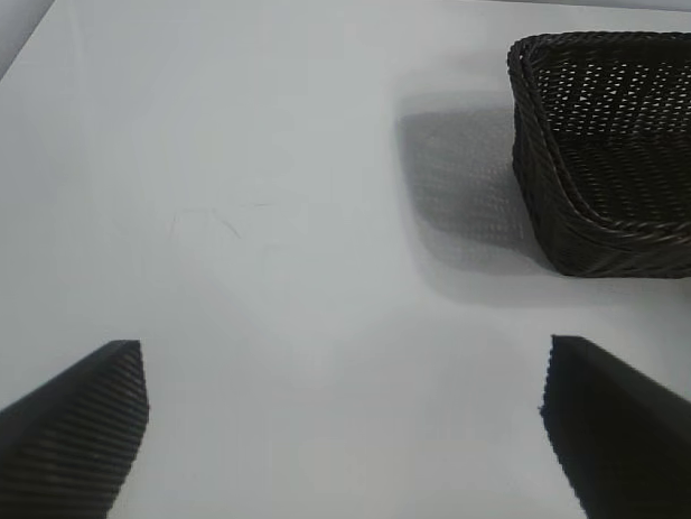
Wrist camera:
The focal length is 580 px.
how far is pixel (296, 132) from pixel (491, 83) in real life
About 20.7 cm

How far is pixel (304, 358) from me, looking through this camera?
About 38.6 cm

Depth-wise, pixel (296, 132) or pixel (478, 496): which comes first?
Pixel (478, 496)

